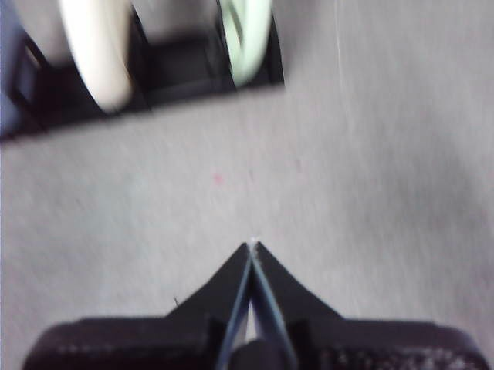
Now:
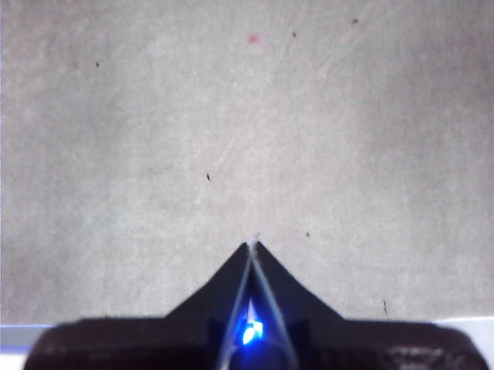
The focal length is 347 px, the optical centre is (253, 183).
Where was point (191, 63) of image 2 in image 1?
[164, 201]
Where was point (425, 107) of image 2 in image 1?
[364, 231]
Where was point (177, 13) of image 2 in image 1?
[154, 162]
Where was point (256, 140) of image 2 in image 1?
hidden
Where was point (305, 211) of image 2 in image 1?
hidden
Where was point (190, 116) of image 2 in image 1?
[162, 247]
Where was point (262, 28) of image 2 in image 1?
[225, 173]
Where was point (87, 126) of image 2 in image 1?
[63, 261]
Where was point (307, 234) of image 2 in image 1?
hidden
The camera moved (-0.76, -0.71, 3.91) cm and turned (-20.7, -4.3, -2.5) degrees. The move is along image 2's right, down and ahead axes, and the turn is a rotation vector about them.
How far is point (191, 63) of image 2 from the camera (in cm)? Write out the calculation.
Match in image 1: (164, 201)
Lens distortion: small
Corrected for the turn = (164, 201) rotated by (20.7, 4.3, 2.5) degrees = (190, 69)
Parallax in y = 69 - 63 = 6 px, too small to triangulate
Depth by eye ≈ 33.1 cm
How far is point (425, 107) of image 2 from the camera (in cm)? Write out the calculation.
Match in image 1: (364, 231)
Lens distortion: small
Corrected for the turn = (364, 231) rotated by (20.7, 4.3, 2.5) degrees = (396, 109)
Parallax in x = 396 - 425 = -29 px
Pixels from centre = 396 - 253 = 143 px
Depth = (focal length × move right - pixels from centre × move ahead) / parallax = (347 × (-0.76) - 143 × 3.91) / (-29) = (-263.72 - 559.13) / (-29) = -822.85 / (-29) = 28.4 cm
